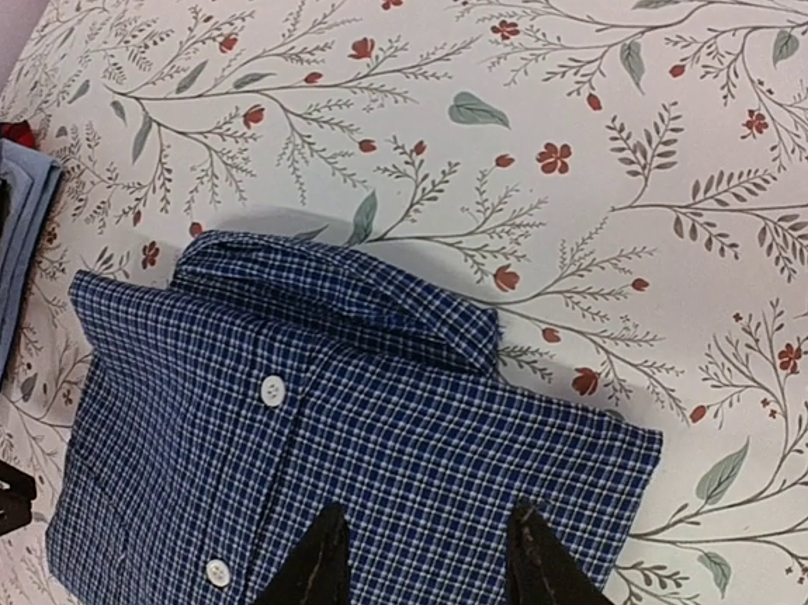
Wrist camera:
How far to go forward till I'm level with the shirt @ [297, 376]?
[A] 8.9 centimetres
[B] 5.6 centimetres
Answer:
[A] 8.9 centimetres
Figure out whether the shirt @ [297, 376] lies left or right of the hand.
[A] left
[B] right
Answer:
[A] left
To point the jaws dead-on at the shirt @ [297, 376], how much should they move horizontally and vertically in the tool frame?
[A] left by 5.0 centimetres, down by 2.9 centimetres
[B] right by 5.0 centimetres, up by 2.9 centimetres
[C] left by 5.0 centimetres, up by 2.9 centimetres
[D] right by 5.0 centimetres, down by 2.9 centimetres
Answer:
[A] left by 5.0 centimetres, down by 2.9 centimetres
